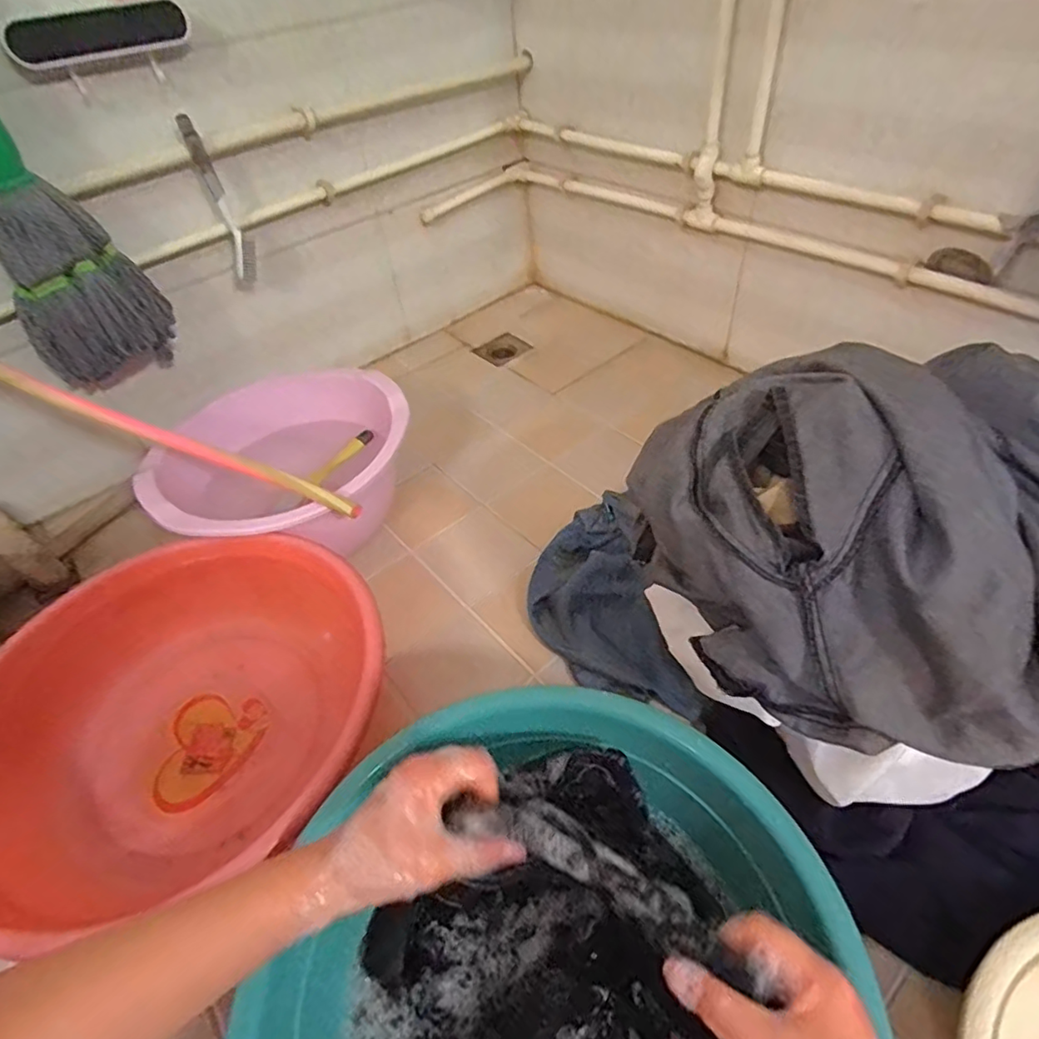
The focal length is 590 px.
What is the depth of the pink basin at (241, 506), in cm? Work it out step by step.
Edge pixels: (135, 473), (396, 473)
Physical size across the view ≈ 40.4 cm
Apparent size = 396 - 135 = 261 px
Depth = focal length × physical size / apparent size = 590 × 40.4 / 261 = 91.3 cm
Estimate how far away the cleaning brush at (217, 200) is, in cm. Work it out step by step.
Edge pixels: (185, 113), (250, 290)
Physical size across the view ≈ 30.7 cm
Apparent size = √((250 - 185)² + (290 - 113)²) = 189 px
Depth = focal length × physical size / apparent size = 590 × 30.7 / 189 = 95.8 cm
